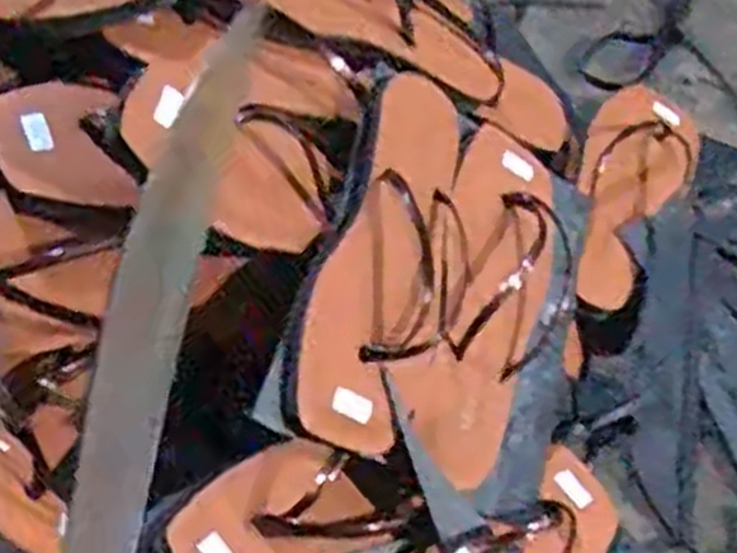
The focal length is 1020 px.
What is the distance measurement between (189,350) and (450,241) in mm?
170

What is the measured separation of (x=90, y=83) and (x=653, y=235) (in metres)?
0.417

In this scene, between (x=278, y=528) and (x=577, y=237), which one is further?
(x=577, y=237)

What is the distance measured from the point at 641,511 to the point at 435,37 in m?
0.347

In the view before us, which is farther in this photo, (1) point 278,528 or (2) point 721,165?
(2) point 721,165

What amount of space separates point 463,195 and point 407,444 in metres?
0.162

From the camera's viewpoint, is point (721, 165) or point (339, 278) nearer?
point (339, 278)

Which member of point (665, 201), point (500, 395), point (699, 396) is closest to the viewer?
point (500, 395)

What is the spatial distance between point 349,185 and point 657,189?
0.300 m

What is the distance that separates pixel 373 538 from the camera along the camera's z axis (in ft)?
1.882

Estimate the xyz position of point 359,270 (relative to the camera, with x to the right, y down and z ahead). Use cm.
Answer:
(-0.5, -0.3, 57.8)

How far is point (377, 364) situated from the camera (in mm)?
570

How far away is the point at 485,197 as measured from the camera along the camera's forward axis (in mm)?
646

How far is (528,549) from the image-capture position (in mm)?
584

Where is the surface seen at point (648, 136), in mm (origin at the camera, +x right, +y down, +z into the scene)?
(221, -110, 798)

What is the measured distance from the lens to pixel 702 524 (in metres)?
0.653

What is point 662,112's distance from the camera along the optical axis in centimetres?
82.1

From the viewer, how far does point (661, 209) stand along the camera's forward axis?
767 mm

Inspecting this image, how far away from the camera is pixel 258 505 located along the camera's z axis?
22.14 inches

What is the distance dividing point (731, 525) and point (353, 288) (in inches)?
11.81

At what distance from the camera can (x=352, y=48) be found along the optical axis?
2.154ft

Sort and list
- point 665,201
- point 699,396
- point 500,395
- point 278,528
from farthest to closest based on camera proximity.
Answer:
point 665,201 > point 699,396 > point 500,395 > point 278,528

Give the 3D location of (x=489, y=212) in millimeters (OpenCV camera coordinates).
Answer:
(77, -41, 644)
